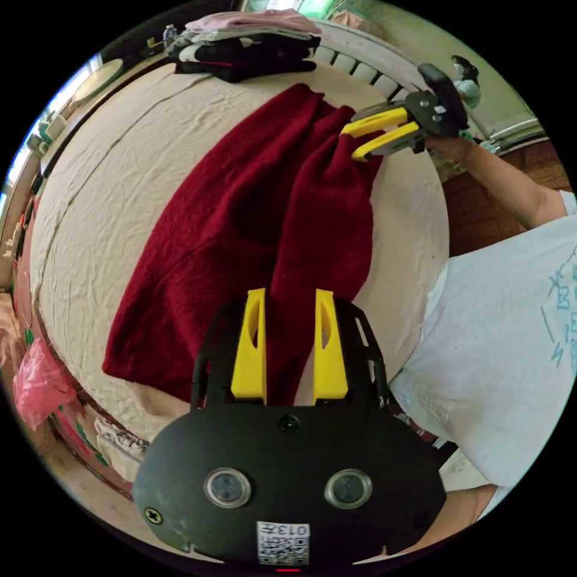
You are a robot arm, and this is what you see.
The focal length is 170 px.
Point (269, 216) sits 20.8 cm from the camera.
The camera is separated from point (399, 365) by 30.9 cm.
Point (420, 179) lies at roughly 32.6 cm from the camera.
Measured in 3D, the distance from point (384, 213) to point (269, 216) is 24.0 cm.
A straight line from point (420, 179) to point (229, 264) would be 53.6 cm long.
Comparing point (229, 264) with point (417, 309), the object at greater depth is point (417, 309).
